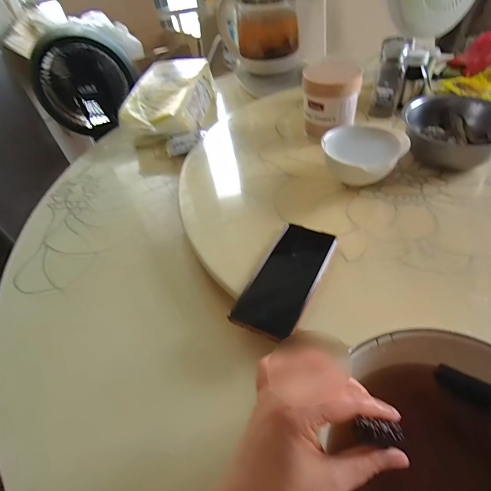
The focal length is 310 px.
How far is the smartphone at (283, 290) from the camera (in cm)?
36.8
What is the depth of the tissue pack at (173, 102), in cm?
69.3
